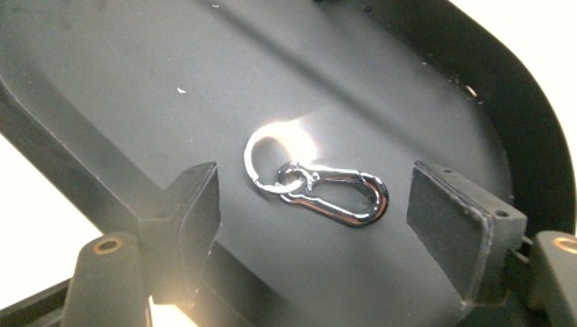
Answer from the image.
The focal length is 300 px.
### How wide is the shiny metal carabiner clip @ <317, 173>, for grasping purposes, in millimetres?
22 mm

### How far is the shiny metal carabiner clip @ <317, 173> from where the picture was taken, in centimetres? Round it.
14 cm

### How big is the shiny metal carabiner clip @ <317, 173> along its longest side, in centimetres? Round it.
5 cm

